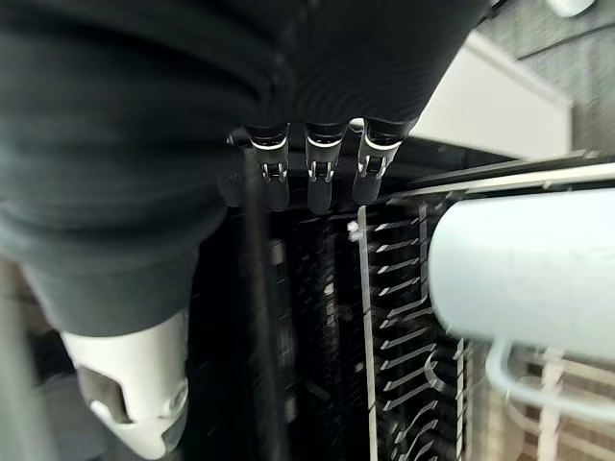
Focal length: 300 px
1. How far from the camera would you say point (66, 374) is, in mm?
154 mm
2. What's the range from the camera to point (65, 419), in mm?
155 mm
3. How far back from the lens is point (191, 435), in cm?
16.2 cm
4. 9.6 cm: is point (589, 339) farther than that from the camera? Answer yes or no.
yes
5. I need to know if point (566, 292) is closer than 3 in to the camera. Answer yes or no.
no
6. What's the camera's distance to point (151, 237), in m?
0.062 m
